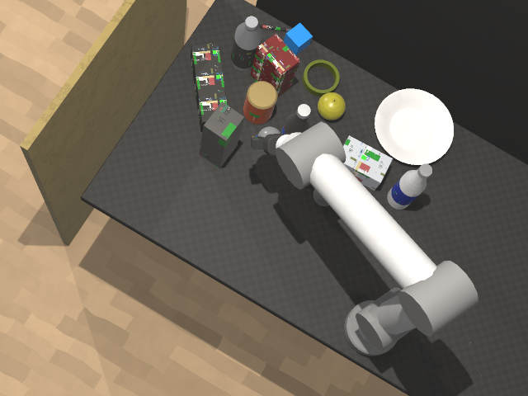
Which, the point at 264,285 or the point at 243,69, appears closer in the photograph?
the point at 264,285

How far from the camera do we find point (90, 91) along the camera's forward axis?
6.930ft

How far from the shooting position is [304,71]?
226.6 cm

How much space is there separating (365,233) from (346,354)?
51.0 cm

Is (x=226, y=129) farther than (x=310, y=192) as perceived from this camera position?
No

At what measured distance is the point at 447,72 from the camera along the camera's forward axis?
271.1 centimetres

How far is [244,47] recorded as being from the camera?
6.945ft

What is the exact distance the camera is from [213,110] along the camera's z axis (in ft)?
6.996

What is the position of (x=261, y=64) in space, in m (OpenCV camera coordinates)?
(-0.007, -0.325, 2.136)

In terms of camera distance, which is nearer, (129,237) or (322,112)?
(322,112)

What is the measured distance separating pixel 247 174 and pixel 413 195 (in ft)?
1.345

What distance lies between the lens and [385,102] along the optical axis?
2245 mm

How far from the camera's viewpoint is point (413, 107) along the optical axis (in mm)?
2270

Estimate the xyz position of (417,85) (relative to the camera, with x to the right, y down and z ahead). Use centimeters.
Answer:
(50.5, -36.9, 287.3)

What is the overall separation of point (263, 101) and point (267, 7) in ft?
3.060

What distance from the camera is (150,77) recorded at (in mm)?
2601

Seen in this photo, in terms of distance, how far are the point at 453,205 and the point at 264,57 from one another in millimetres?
608
